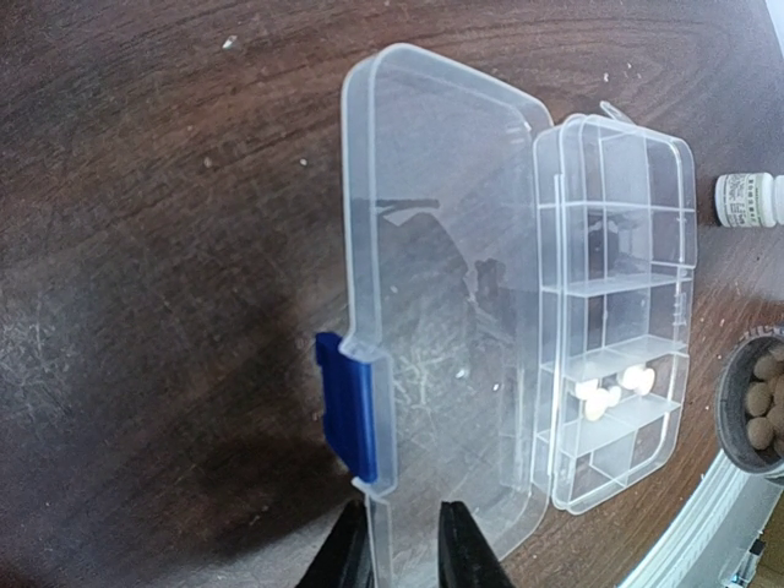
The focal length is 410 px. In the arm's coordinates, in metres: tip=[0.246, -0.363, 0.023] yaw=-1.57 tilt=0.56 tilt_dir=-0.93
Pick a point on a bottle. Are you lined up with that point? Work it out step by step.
Bottle: at (750, 199)
Going straight down, the gripper lands at: (382, 492)
Offset right in the picture ≈ 0.193 m
Offset up in the picture ≈ 0.103 m
Picture right, in the arm's axes = (cos(yaw), sin(yaw)) = (cos(-1.57), sin(-1.57)) = (0.001, -1.000)
Picture up, in the arm's axes = (-sin(yaw), cos(yaw)) = (1.000, 0.001)
Move = offset right × picture right + offset up × picture up = 0.193 × (0.001, -1.000) + 0.103 × (1.000, 0.001) = (0.103, -0.193) m
Target = tip + move = (0.246, -0.363) + (0.103, -0.193) = (0.349, -0.556) m
Length of the move = √(0.103² + (-0.193)²) = 0.219 m
Lined up (within 0.02 m)? 0.219 ≥ 0.02, so no
